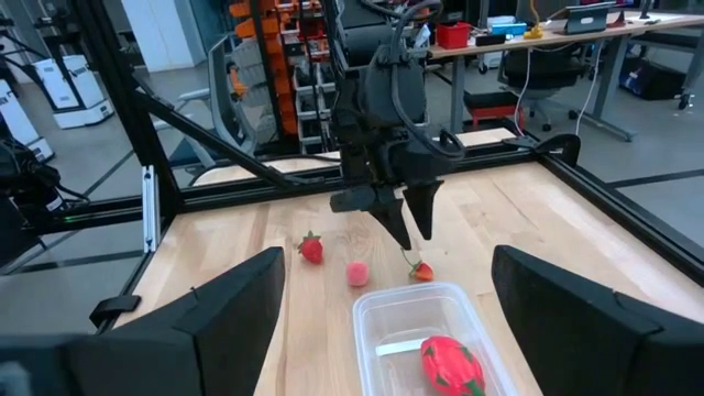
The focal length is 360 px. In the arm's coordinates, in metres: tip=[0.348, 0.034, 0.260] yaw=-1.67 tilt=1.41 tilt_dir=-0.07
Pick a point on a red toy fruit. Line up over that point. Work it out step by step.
Red toy fruit: at (451, 364)
Where the gripper would land: below the image
Gap right in the image ≈ 0.047 m
Gap up in the image ≈ 0.115 m
Image right, in the arm's axes = (cos(yaw), sin(yaw)) = (cos(-1.67), sin(-1.67)) = (-0.099, -0.995)
Image up, in the arm's axes = (-sin(yaw), cos(yaw)) = (0.995, -0.099)
Move = gap right × image right + gap up × image up = 0.047 × (-0.099, -0.995) + 0.115 × (0.995, -0.099) = (0.110, -0.058) m
Target = tip + move = (0.348, 0.034) + (0.110, -0.058) = (0.458, -0.024) m
Length of the move = √(0.110² + (-0.058)²) = 0.124 m
Lined up before the move (within 0.02 m)? 0.124 ≥ 0.02, so no
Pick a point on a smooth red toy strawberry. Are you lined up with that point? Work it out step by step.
Smooth red toy strawberry: at (311, 246)
Where the gripper would land: below the image
Gap right in the image ≈ -0.105 m
Gap up in the image ≈ 0.325 m
Image right, in the arm's axes = (cos(yaw), sin(yaw)) = (cos(-1.67), sin(-1.67)) = (-0.099, -0.995)
Image up, in the arm's axes = (-sin(yaw), cos(yaw)) = (0.995, -0.099)
Move = gap right × image right + gap up × image up = -0.105 × (-0.099, -0.995) + 0.325 × (0.995, -0.099) = (0.334, 0.072) m
Target = tip + move = (0.348, 0.034) + (0.334, 0.072) = (0.682, 0.106) m
Length of the move = √(0.334² + 0.072²) = 0.342 m
Lined up (within 0.02 m)? 0.342 ≥ 0.02, so no
